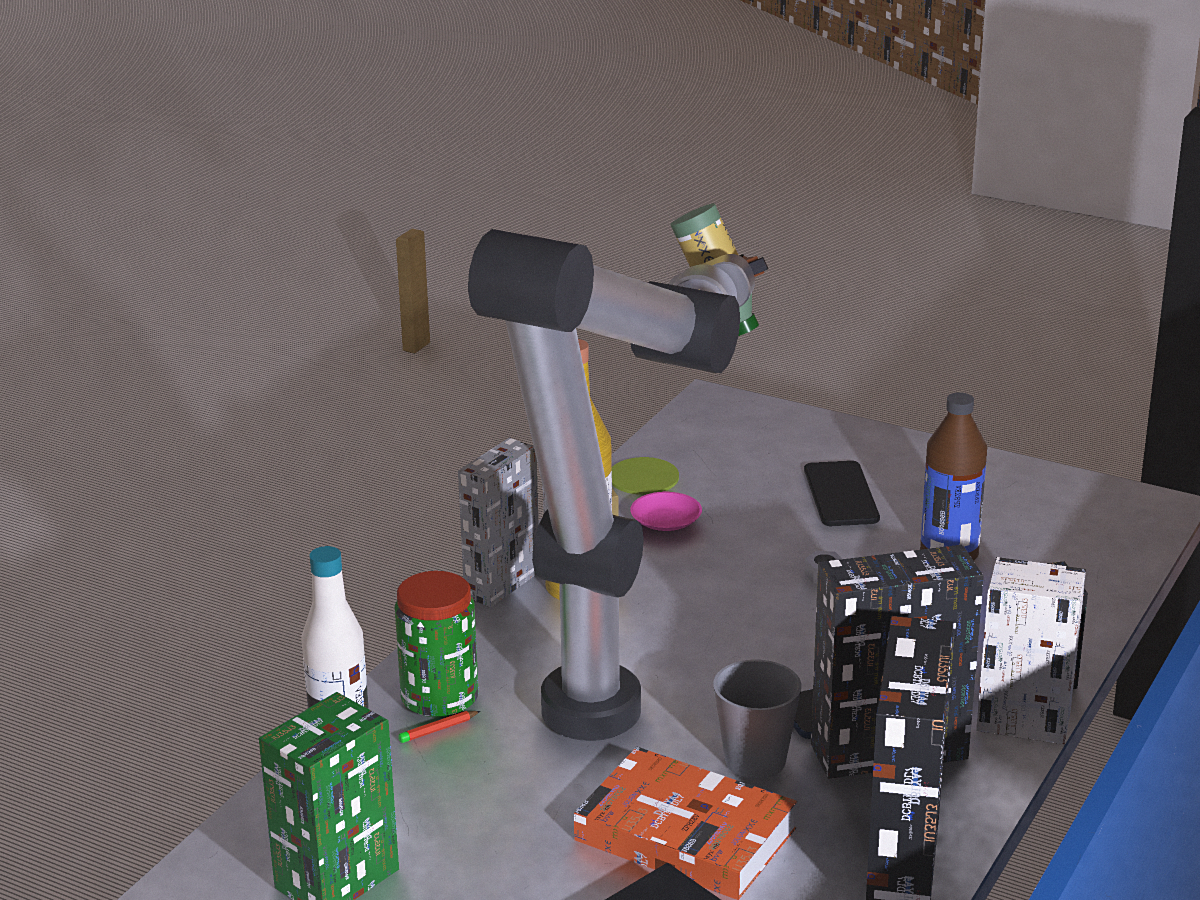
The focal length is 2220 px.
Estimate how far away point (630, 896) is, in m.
1.97
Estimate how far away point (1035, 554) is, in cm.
254.8
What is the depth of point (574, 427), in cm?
203.8
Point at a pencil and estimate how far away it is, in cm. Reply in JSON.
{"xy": [436, 726], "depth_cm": 225.7}
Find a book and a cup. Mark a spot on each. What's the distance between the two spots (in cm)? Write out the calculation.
Book: at (686, 821), depth ≈ 207.7 cm
Cup: at (756, 715), depth ≈ 213.5 cm
Gap in the image plane ≈ 11.6 cm
Depth gap = 213.5 - 207.7 = 5.8 cm
Total distance = √(gap in the image plane² + depth gap²) = √(11.6² + 5.8²) = 13.0 cm
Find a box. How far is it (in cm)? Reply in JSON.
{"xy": [861, 645], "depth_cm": 211.4}
